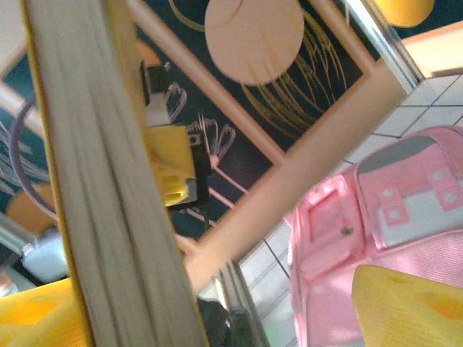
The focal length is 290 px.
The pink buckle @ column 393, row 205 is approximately 2.5cm in width.
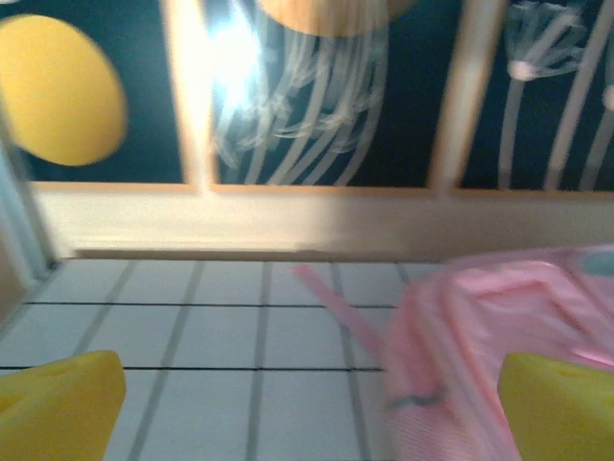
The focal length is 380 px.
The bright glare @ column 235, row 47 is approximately 5.5cm in width.
